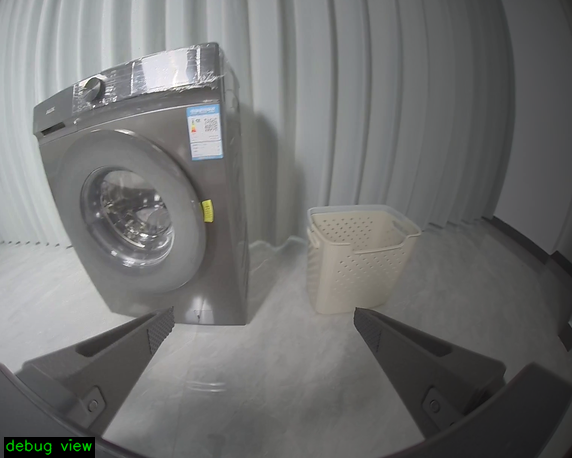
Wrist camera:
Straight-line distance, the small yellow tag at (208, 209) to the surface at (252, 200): 58.5 centimetres.
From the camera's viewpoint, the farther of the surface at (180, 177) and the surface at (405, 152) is the surface at (405, 152).
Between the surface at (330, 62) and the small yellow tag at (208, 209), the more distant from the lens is the surface at (330, 62).
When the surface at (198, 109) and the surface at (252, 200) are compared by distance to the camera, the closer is the surface at (198, 109).
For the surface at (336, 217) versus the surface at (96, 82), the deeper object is the surface at (336, 217).
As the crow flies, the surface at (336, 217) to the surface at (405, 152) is 65.0 centimetres.
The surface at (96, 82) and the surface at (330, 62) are 89.4 centimetres apart.
